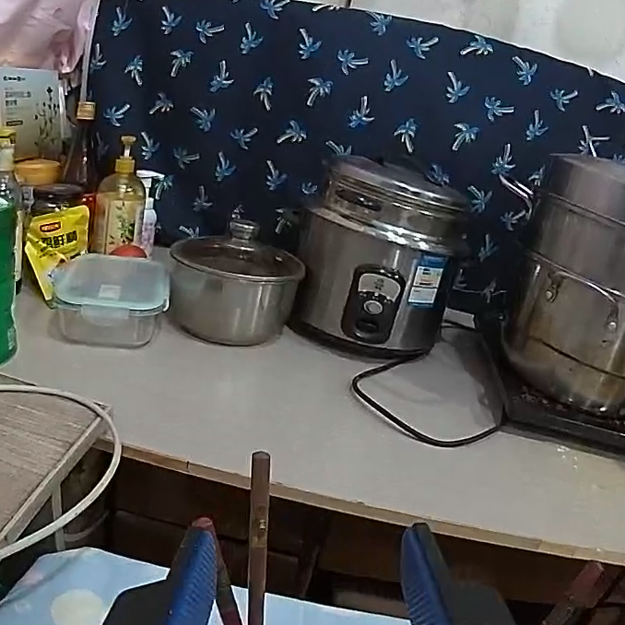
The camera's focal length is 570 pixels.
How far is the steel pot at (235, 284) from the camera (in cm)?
77.9
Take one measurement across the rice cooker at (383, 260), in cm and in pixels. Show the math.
Actual span ≈ 22.4 cm
Edges: (301, 239), (452, 279)
Span in the image = √((452 - 301)² + (279 - 239)²) = 156 px
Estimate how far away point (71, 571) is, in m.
0.426
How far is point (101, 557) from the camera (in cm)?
44.9
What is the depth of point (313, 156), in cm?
96.2
